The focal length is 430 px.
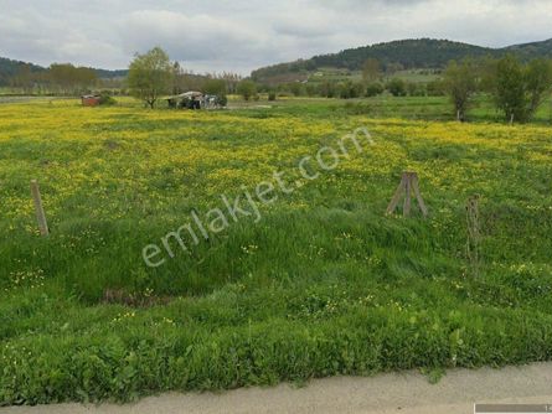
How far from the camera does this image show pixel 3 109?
166 feet

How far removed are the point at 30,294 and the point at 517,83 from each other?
4220cm

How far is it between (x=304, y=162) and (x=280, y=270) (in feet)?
30.5

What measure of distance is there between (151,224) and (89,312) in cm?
263

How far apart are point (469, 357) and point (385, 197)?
246 inches

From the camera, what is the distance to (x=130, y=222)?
7.39m

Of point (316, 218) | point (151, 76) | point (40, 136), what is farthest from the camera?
point (151, 76)

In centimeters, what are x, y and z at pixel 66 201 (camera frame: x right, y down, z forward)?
(-464, -12, 927)

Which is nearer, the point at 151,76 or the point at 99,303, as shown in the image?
the point at 99,303

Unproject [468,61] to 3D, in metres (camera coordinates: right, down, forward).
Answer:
(19.20, -14.58, 43.18)

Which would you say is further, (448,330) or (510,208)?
(510,208)

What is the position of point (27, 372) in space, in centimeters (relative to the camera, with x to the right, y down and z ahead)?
(-206, 138, 347)

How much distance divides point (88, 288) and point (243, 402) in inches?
131

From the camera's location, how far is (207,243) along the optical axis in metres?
6.79

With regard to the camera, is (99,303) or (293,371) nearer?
(293,371)

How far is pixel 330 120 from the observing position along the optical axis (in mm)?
34937

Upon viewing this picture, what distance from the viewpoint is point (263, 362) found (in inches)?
146

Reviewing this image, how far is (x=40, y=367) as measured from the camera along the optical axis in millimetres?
3530

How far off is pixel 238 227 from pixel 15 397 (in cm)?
425

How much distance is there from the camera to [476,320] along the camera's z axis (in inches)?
173

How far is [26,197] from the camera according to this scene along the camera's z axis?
31.5ft

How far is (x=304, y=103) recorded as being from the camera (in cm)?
7031

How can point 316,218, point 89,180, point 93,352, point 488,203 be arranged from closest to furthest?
point 93,352 → point 316,218 → point 488,203 → point 89,180
